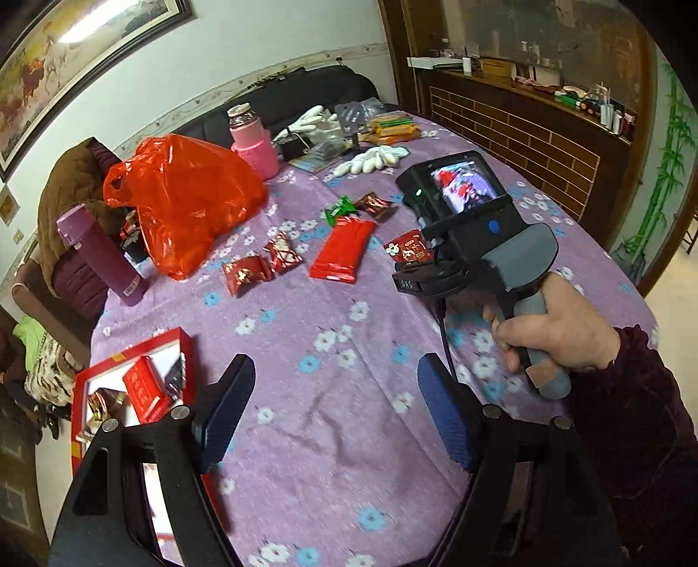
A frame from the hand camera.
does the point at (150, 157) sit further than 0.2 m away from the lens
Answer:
yes
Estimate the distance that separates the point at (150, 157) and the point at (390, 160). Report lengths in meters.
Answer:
They're about 0.417 m apart.
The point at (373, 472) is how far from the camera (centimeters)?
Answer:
19.0 cm from the camera.
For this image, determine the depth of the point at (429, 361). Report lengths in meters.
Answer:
It's 0.103 m away.
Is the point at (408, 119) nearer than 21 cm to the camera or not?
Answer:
no
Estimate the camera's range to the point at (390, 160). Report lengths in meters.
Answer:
The depth is 0.458 m.
